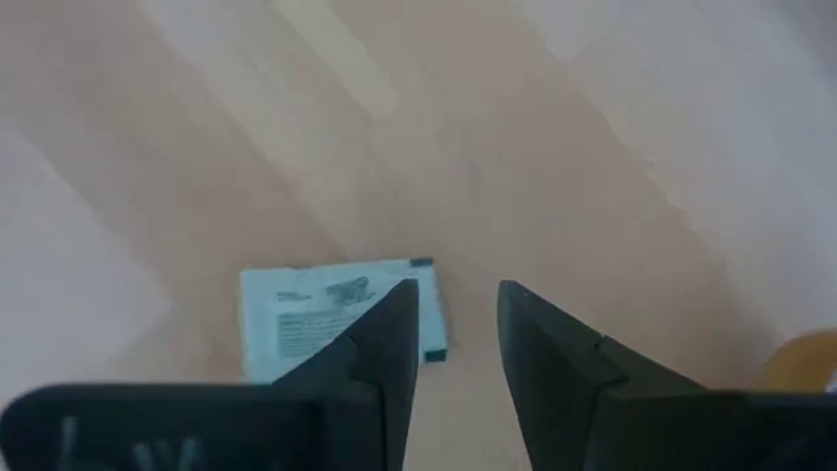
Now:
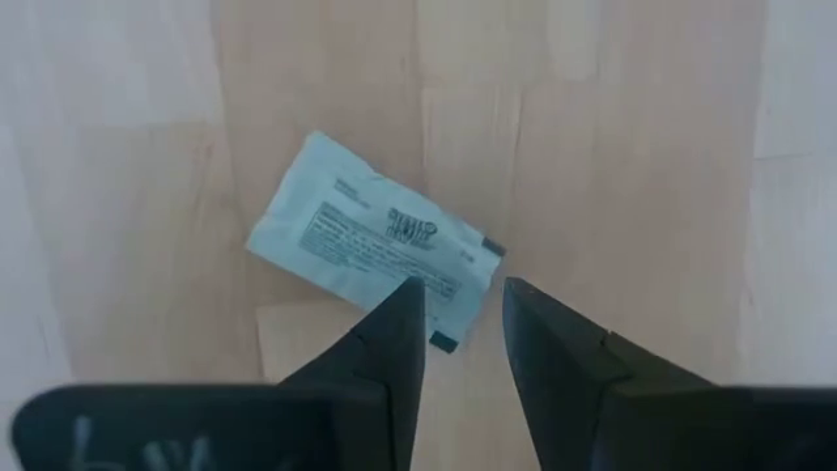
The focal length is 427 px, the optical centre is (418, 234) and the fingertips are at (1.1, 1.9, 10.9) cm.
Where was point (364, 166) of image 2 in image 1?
[289, 271]
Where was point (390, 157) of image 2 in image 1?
[301, 251]
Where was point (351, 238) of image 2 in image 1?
[310, 328]
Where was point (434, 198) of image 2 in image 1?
[351, 257]
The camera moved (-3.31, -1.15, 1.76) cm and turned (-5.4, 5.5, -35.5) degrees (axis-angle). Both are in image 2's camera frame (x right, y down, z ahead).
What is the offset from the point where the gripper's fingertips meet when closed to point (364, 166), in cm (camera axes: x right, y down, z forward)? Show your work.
In image 1: (289, 271)
Lens distortion: small
With the camera's turn undone = (289, 271) rotated by (5.4, -5.5, 35.5) degrees = (259, 136)
Disparity in x = 259 - 364 = -105 px
Pixels from centre = 259 - 418 = -159 px
Depth = (focal length * move right - pixels from centre * move ahead) / disparity = (427 * (-3.31) - (-159) * 1.76) / (-105) = (-1413.37 - (-279.84)) / (-105) = -1133.53 / (-105) = 10.8 cm
Right of the camera = (x - centre x) * depth / focal length = (364 - 418) * 10.8 / 427 = -1.4 cm
Down from the camera = (y - centre y) * depth / focal length = (166 - 234) * 10.8 / 427 = -1.7 cm
Offset = (right, down, depth) - fingertips = (-1.4, -1.7, 10.8) - (1.1, 1.9, 10.9) = (-2.5, -3.6, -0.1) cm
Between the fingers? no
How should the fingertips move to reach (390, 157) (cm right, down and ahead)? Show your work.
In image 1: (301, 251)
Lens distortion: small
With the camera's turn undone = (301, 251) rotated by (5.4, -5.5, 35.5) degrees = (282, 127)
Disparity in x = 282 - 390 = -108 px
Pixels from centre = 282 - 418 = -136 px
Depth = (focal length * move right - pixels from centre * move ahead) / disparity = (427 * (-3.31) - (-136) * 1.76) / (-108) = (-1413.37 - (-239.36)) / (-108) = -1174.01 / (-108) = 10.9 cm
Right of the camera = (x - centre x) * depth / focal length = (390 - 418) * 10.9 / 427 = -0.7 cm
Down from the camera = (y - centre y) * depth / focal length = (157 - 234) * 10.9 / 427 = -2.0 cm
Offset = (right, down, depth) - fingertips = (-0.7, -2.0, 10.9) - (1.1, 1.9, 10.9) = (-1.8, -3.9, 0.0) cm
Between the fingers? no
